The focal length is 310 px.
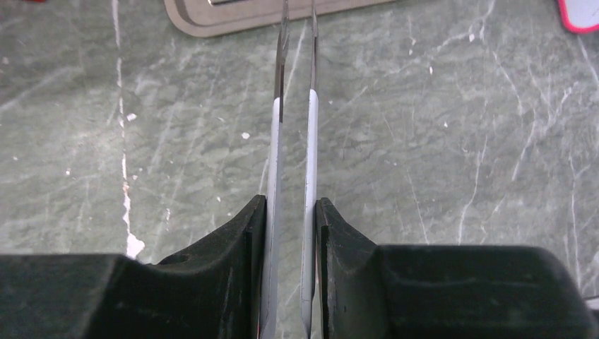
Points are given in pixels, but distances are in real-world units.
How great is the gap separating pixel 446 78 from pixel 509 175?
133 mm

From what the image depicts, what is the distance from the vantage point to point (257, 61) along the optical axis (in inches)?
12.91

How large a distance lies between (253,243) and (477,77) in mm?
369

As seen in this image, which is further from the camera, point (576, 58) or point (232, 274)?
point (576, 58)

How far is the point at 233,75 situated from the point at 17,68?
204 mm

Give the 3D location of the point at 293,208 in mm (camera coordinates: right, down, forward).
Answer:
(-12, 40, 305)

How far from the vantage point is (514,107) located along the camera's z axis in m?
0.36

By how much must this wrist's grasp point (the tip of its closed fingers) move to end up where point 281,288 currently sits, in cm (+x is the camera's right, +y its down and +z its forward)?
(-1.7, 9.5, 14.0)

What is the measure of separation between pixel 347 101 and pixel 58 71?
11.43 inches

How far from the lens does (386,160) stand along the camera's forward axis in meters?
0.33

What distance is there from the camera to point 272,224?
13.9 cm

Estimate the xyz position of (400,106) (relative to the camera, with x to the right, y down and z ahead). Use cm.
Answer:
(10.6, -6.9, 34.2)

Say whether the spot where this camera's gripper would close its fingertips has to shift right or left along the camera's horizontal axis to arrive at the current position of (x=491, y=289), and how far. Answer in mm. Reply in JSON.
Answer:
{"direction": "right", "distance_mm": 25}

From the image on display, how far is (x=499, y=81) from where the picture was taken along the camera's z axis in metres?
0.37

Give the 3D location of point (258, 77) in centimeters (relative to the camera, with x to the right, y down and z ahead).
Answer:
(-4.9, -9.6, 32.5)

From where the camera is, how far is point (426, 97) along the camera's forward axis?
0.35 metres

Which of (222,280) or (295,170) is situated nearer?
(222,280)

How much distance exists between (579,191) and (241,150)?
390 millimetres

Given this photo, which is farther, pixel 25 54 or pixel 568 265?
pixel 568 265

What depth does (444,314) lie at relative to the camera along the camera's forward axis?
0.03 m

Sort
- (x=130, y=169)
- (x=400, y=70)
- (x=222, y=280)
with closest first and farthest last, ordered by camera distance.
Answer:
1. (x=222, y=280)
2. (x=130, y=169)
3. (x=400, y=70)

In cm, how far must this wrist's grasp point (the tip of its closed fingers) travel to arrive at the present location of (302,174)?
16.4

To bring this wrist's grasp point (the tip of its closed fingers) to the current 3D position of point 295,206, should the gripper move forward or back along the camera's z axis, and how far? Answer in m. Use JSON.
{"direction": "forward", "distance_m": 0.156}

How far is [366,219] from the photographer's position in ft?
1.03

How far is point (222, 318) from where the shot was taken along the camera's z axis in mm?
68

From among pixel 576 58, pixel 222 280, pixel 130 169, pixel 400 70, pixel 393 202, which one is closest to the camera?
pixel 222 280

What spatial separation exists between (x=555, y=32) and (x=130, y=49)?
51.3 cm
